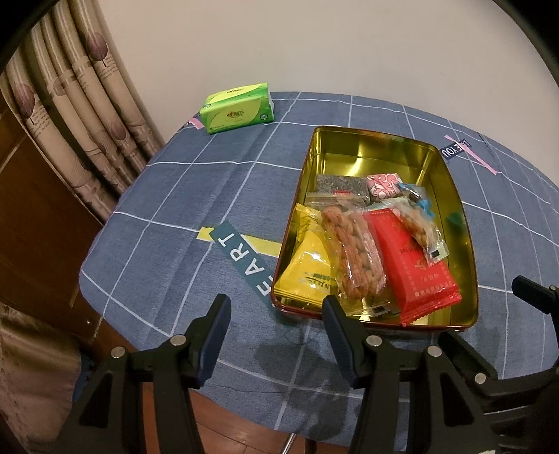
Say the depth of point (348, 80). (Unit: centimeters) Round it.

approximately 38 centimeters

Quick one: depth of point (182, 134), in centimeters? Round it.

approximately 41 centimeters

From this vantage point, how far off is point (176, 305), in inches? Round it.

approximately 8 inches

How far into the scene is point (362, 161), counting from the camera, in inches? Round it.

approximately 11 inches

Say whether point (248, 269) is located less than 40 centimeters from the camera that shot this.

yes

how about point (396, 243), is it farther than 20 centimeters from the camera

no

